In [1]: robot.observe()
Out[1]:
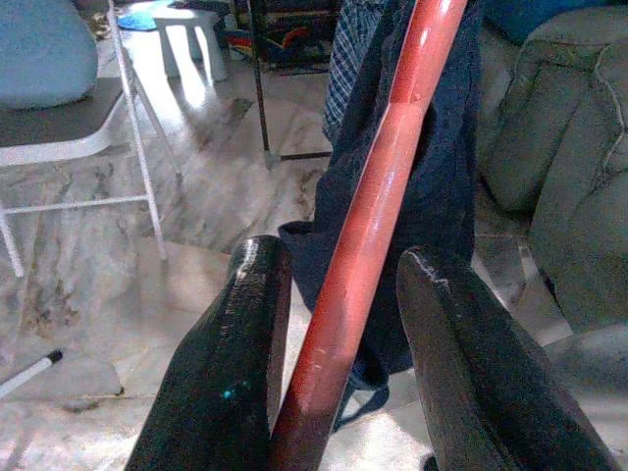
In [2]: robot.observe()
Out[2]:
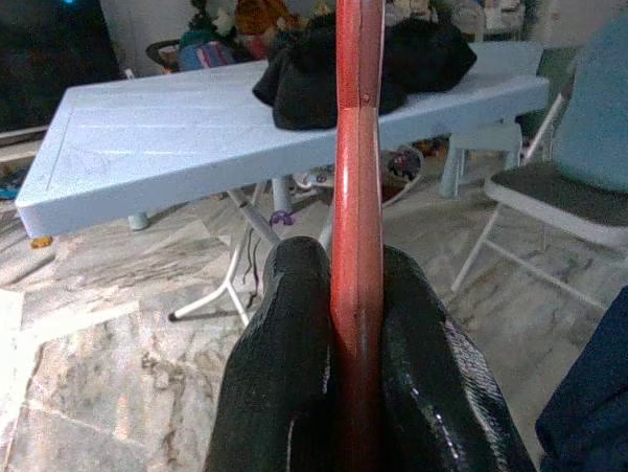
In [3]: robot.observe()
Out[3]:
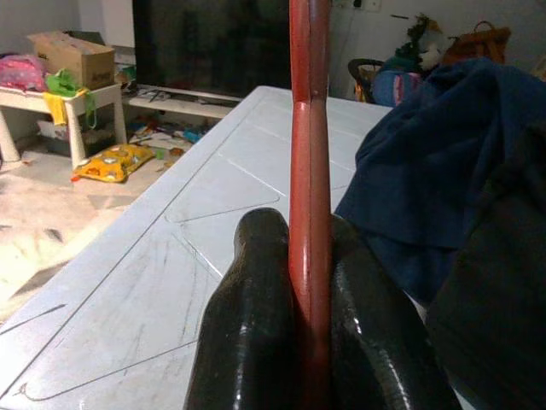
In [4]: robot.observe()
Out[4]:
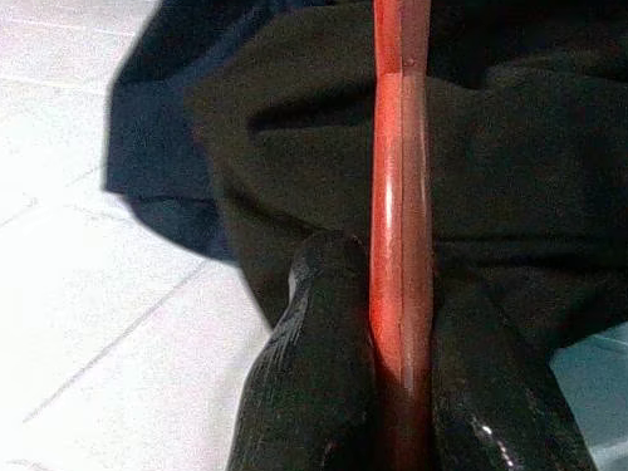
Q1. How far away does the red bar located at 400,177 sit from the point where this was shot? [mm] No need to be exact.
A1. 74

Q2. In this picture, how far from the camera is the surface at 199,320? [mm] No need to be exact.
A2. 210

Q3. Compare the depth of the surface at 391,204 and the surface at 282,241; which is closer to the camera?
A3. surface at 391,204

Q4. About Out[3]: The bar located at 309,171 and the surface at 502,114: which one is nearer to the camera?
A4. bar located at 309,171

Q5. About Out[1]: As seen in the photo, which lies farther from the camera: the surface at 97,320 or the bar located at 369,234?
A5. surface at 97,320

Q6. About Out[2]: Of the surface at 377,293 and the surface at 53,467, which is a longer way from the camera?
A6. surface at 53,467

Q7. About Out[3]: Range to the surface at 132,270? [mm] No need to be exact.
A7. 226

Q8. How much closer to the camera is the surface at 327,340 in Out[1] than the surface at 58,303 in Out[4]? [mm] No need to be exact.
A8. 143

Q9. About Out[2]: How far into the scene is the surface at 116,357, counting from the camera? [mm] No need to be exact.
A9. 1237

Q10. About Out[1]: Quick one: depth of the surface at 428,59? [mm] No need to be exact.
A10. 103

